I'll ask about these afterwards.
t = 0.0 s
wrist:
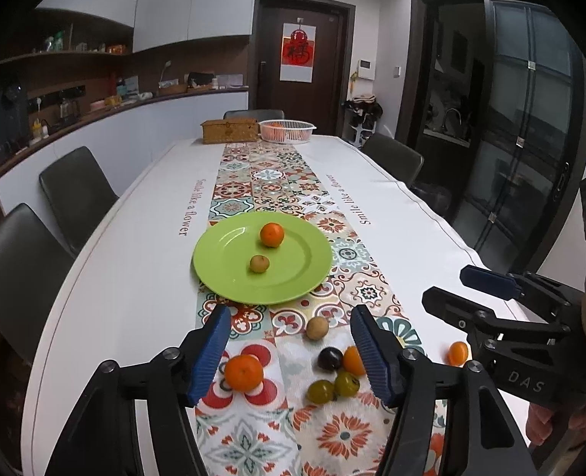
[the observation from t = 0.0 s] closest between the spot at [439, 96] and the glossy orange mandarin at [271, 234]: The glossy orange mandarin at [271, 234].
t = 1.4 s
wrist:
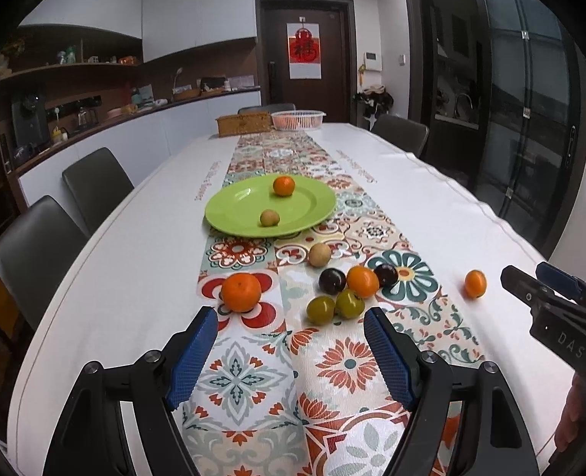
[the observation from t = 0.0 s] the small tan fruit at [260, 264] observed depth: 33.9 cm.
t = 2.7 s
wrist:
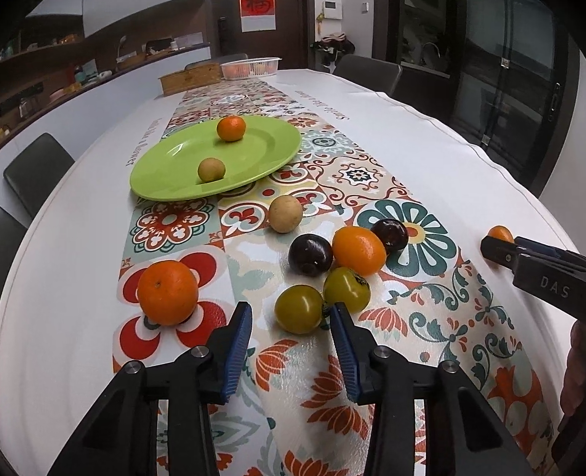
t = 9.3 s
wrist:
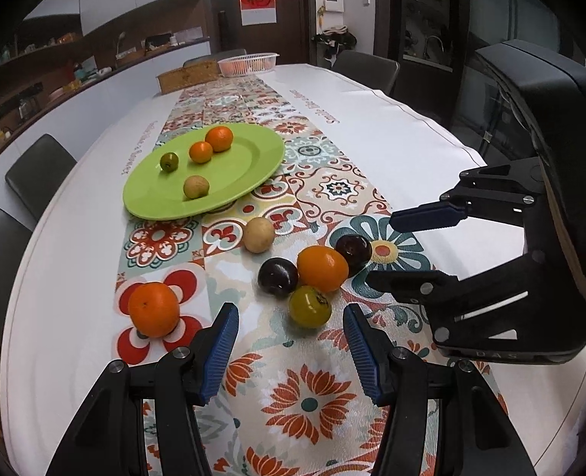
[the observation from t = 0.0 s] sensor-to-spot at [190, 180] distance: 62.4 cm.
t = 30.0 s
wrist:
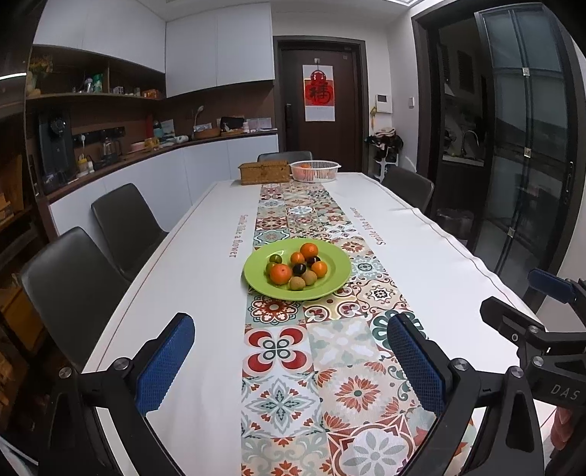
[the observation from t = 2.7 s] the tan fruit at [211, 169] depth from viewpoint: 21.5 cm.
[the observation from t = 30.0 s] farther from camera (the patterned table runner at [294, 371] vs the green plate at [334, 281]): The green plate.
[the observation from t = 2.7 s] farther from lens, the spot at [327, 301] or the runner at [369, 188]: The runner at [369, 188].
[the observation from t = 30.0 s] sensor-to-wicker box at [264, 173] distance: 116.3 cm.
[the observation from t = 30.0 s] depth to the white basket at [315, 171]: 111.5 cm.
